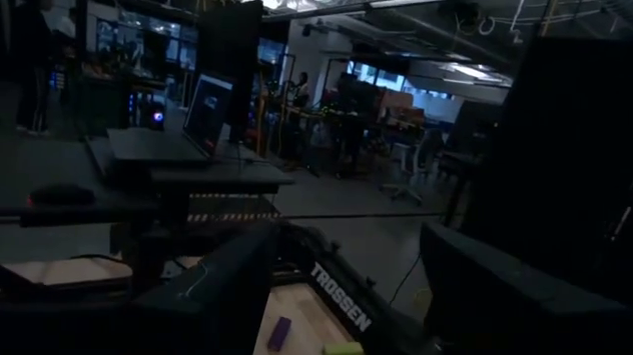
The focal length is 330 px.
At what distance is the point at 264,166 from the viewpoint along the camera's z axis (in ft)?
3.90

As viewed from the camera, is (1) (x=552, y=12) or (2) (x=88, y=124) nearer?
(2) (x=88, y=124)

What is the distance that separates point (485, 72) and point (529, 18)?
2.931 feet

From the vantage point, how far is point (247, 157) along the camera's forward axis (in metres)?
1.24

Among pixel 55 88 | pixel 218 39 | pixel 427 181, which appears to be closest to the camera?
pixel 218 39

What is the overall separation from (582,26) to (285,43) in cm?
401.5

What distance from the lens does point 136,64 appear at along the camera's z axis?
364.8 centimetres

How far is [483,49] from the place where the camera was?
482.8 centimetres

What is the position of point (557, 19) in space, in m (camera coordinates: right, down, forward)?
(2.973, -1.952, 3.967)

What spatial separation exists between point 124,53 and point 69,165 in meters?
3.35

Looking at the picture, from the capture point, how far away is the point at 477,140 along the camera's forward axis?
3001 mm

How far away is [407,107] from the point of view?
5.06 m

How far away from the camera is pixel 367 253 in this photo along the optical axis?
2.87m

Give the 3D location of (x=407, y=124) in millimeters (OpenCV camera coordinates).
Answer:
(1347, -786, 4822)

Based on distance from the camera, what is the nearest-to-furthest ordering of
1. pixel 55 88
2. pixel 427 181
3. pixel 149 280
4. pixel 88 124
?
pixel 149 280
pixel 88 124
pixel 55 88
pixel 427 181

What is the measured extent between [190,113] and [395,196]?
373.7 cm

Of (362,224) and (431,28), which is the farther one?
(431,28)

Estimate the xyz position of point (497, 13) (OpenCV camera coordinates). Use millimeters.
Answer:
(2551, -2315, 4542)

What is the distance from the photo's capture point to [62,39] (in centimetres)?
381.9

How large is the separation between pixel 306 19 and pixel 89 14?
3032 mm

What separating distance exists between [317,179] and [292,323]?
4.05 meters

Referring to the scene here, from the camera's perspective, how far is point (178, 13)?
4.42 metres
